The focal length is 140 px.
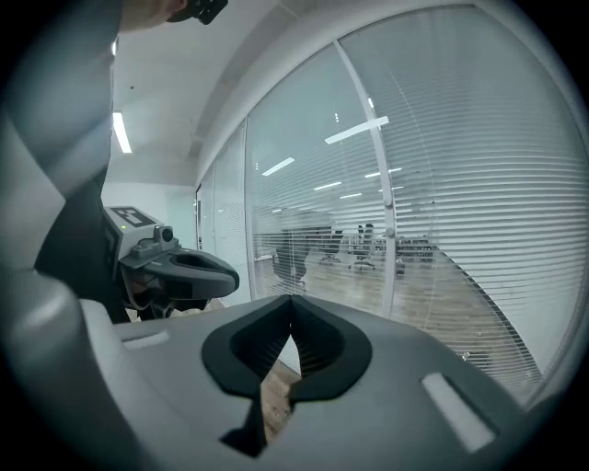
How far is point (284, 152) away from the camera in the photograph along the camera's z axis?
63.2cm

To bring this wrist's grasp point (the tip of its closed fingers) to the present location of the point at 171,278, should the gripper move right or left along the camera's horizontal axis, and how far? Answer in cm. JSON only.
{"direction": "left", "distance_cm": 11.5}

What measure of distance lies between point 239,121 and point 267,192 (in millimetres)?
923

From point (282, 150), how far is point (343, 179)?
391 mm

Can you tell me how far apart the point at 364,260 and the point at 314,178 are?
0.350 m

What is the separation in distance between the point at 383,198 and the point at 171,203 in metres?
3.300

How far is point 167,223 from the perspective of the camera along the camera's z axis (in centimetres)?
209.5

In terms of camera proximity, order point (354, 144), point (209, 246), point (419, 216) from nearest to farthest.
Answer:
1. point (419, 216)
2. point (354, 144)
3. point (209, 246)

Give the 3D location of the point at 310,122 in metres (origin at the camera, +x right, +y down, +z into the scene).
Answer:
(0.066, -0.484, 0.518)

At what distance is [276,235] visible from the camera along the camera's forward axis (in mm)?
675

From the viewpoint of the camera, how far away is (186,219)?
2294 millimetres

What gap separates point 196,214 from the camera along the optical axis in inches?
89.46

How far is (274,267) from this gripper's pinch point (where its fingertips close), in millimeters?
601

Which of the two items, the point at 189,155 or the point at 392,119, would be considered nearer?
the point at 392,119

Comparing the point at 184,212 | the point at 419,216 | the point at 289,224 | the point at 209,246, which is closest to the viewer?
the point at 419,216

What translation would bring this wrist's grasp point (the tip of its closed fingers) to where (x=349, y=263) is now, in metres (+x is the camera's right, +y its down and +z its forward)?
(0.182, 0.048, 0.324)

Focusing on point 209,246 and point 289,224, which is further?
point 209,246

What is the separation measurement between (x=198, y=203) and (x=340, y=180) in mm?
2580

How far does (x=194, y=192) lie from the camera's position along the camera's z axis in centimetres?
246.3

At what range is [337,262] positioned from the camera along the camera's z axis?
460mm

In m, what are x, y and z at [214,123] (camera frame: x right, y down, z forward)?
(-1.316, -1.779, 1.736)

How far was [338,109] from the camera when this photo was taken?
16.78 inches

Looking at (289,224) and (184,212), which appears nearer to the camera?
(289,224)

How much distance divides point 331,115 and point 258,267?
83.8 centimetres

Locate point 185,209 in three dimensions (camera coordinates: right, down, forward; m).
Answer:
(-2.179, -0.461, 2.317)

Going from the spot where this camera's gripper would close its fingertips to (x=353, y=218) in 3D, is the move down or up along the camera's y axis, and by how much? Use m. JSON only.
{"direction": "up", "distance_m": 0.098}

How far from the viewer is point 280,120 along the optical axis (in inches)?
25.77
